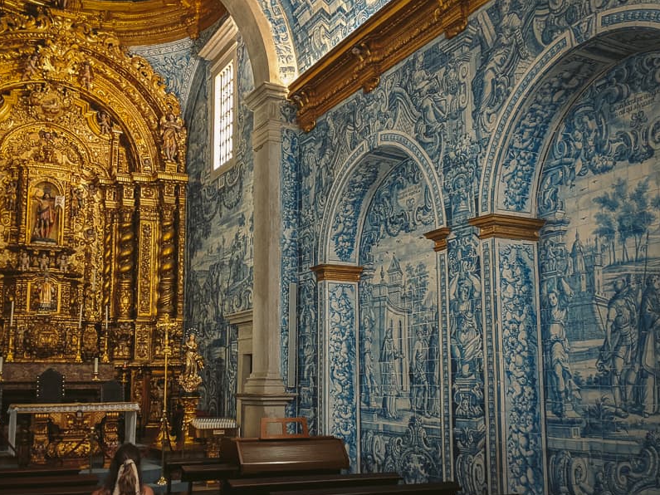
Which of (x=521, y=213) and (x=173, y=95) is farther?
(x=173, y=95)

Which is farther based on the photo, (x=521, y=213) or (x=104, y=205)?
(x=104, y=205)

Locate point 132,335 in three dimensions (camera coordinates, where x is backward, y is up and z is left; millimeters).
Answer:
(-17740, -2006, 4527)

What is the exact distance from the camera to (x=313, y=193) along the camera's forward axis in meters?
12.6

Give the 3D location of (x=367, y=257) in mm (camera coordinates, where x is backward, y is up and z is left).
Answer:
(-12124, -148, -579)

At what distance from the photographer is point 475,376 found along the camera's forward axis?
8.70 meters

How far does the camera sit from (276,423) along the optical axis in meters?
11.5

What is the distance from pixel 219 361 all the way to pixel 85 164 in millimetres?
5881

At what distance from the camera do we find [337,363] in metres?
11.8

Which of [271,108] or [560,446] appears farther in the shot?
[271,108]

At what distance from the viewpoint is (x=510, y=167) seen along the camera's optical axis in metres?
8.72

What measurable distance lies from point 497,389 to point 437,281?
1.66 metres

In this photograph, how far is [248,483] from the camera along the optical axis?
24.9 ft

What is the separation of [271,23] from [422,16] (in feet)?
12.6

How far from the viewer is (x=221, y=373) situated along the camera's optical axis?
629 inches

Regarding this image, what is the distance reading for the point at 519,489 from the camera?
320 inches

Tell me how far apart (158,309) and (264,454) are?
935 centimetres

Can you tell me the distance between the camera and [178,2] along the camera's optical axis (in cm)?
1811

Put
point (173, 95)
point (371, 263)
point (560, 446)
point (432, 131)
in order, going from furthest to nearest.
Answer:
point (173, 95)
point (371, 263)
point (432, 131)
point (560, 446)

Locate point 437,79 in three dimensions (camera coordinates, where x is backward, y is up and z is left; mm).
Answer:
(-9796, 2113, -1344)

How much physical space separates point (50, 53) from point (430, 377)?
12000 millimetres

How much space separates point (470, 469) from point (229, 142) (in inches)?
403

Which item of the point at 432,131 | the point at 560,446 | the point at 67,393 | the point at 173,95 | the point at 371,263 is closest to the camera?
the point at 560,446
